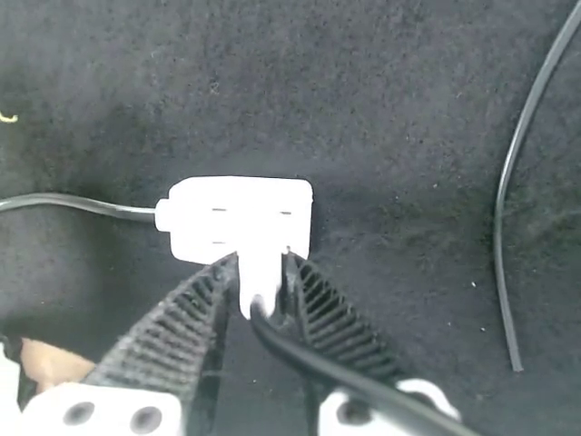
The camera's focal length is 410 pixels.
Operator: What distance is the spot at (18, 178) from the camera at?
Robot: about 173 millimetres
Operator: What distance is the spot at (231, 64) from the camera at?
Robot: about 145 millimetres
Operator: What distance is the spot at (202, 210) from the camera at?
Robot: about 135 millimetres
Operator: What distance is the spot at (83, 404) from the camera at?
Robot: about 75 millimetres
